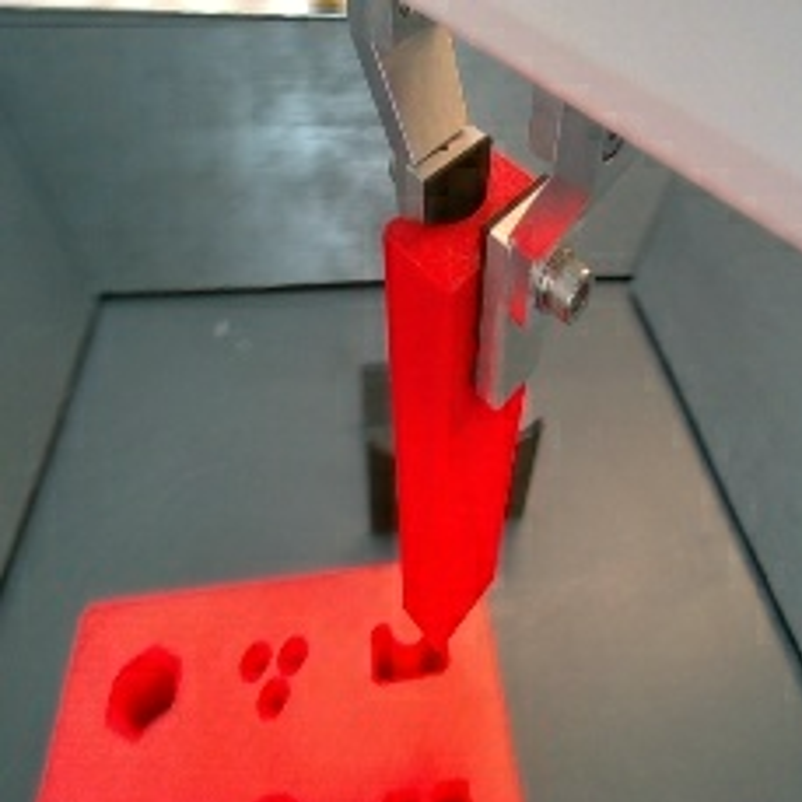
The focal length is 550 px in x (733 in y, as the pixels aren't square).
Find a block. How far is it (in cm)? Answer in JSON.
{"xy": [299, 737], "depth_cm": 27.8}
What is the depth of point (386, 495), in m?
0.385
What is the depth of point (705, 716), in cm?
34.9
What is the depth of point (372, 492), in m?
0.383
